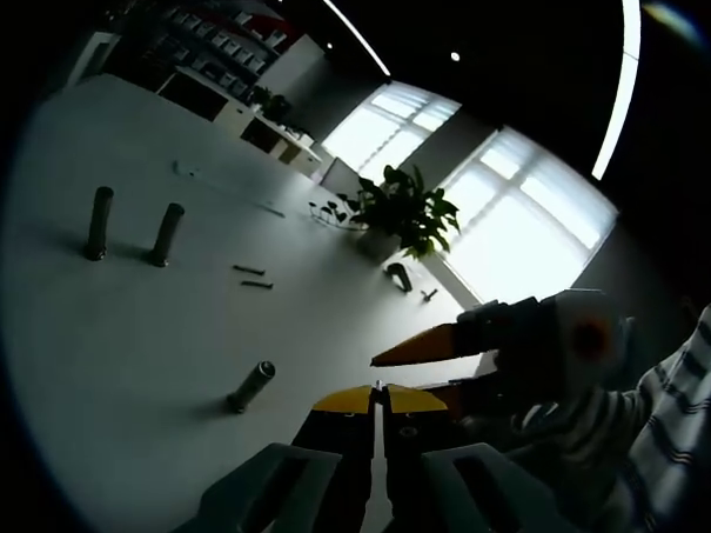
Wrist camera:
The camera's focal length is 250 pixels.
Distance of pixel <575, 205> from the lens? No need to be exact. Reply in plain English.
Along the camera's viewing axis, pixel <575, 205> is 175 centimeters out.
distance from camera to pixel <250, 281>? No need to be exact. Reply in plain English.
The distance from the camera to pixel <250, 281> is 31 centimeters.
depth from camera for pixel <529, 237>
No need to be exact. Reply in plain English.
From the viewpoint of this photo, pixel <529, 237> is 200 centimeters away.
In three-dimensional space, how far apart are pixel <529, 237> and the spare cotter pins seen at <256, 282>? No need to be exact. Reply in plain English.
The estimated distance from the spare cotter pins seen at <256, 282> to pixel <529, 237> is 250 centimeters.
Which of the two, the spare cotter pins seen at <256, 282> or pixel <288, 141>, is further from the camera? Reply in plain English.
Of the spare cotter pins seen at <256, 282> and pixel <288, 141>, the camera is farther from pixel <288, 141>.
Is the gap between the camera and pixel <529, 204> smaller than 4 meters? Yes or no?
Yes
